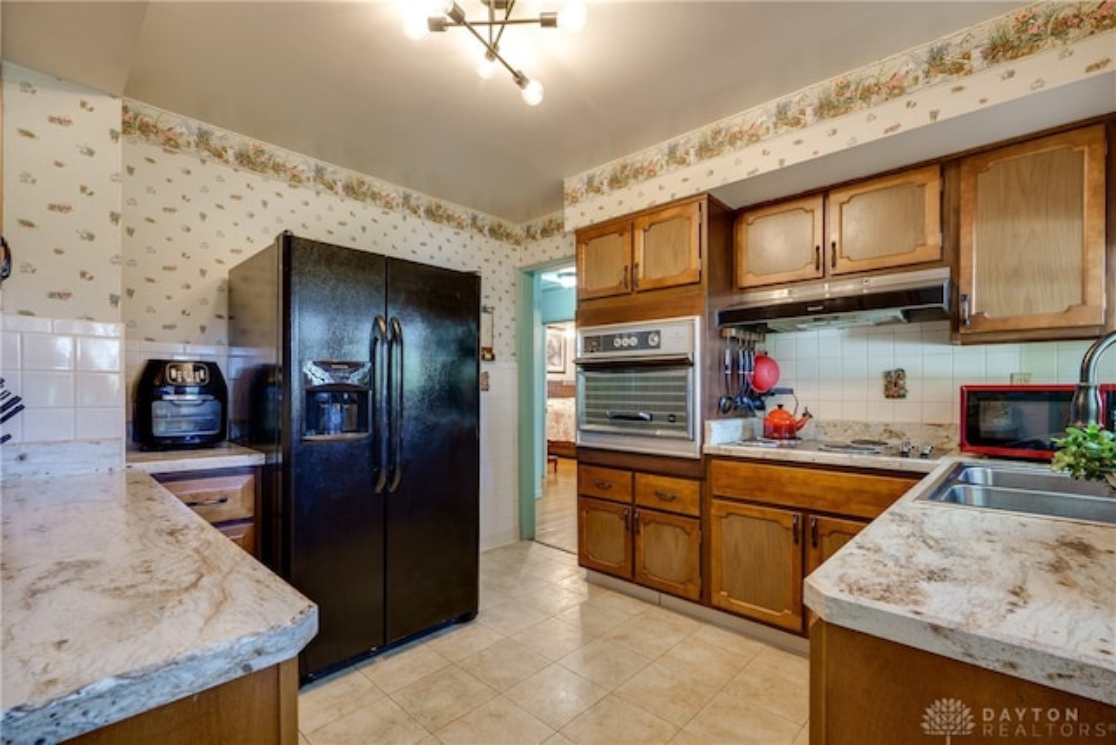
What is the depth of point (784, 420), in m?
2.57
